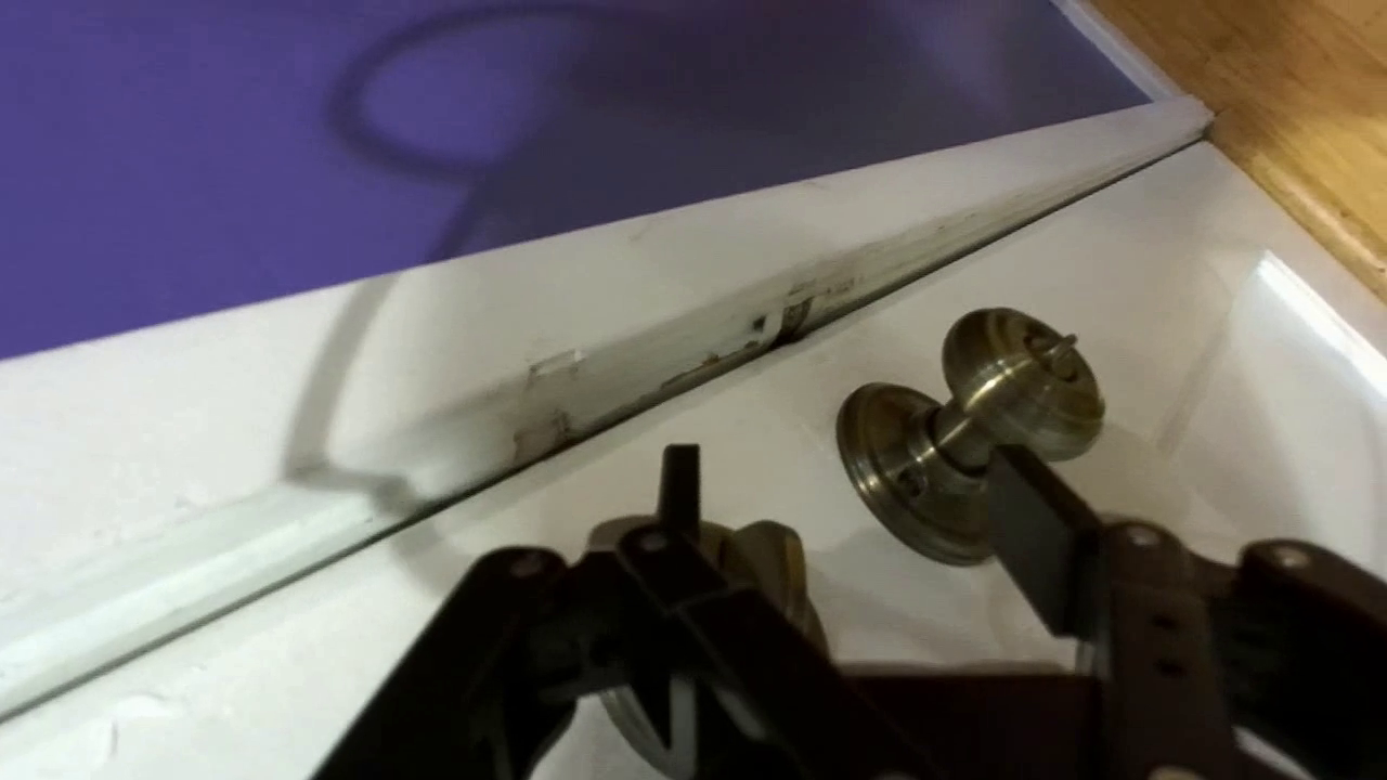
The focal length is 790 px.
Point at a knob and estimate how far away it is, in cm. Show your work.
Location: (917, 442)
Edges: (879, 519), (1054, 330)
Size in the image = √((1054 - 879)² + (519 - 330)²) = 258 px
Physical size ≈ 7.6 cm
Depth = focal length · physical size / size in the image = 790 · 7.6 / 258 = 23.3 cm
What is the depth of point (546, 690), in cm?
11.5
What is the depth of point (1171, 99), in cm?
85.3
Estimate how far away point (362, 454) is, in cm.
15.4
